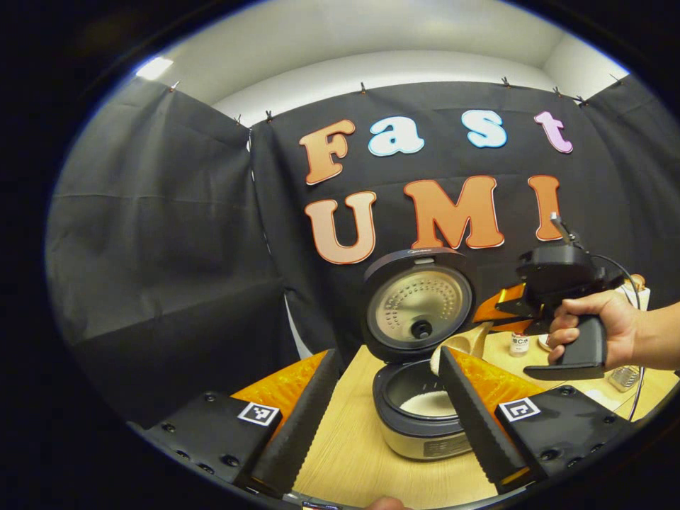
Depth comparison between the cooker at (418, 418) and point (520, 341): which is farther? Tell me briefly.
Point (520, 341) is the farther one.
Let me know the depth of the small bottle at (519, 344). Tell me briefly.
Looks like 46.2 centimetres.
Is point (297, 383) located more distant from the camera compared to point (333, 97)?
No.
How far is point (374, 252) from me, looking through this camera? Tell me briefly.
The depth is 86.8 centimetres.
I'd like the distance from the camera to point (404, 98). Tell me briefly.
Looks like 73.7 centimetres.
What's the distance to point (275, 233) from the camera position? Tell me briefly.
Point (275, 233) sits about 104.2 centimetres away.
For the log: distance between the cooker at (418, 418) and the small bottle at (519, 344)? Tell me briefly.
The distance is about 48.4 centimetres.
